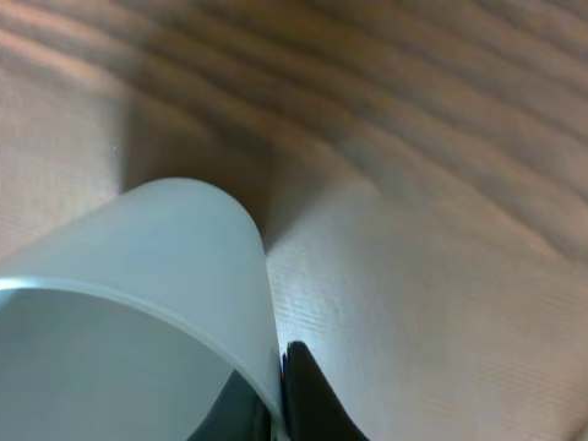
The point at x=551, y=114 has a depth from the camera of 13.7 centimetres.
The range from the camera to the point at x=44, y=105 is 13.4 centimetres.
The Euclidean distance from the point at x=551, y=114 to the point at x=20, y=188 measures 19.2 centimetres.
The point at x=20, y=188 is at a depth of 14.6 centimetres.
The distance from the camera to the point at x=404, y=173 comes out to 14.5 centimetres.
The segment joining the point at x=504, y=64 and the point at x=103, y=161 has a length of 13.9 centimetres.
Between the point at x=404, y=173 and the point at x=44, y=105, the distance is 12.9 centimetres.
